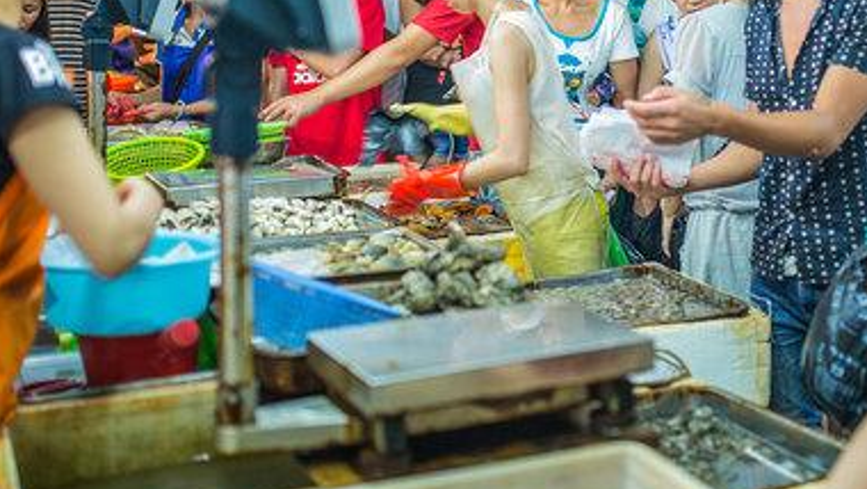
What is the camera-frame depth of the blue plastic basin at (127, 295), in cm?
211.9
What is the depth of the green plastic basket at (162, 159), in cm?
435.9
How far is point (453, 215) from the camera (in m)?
3.783
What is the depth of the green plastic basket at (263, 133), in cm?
447.3
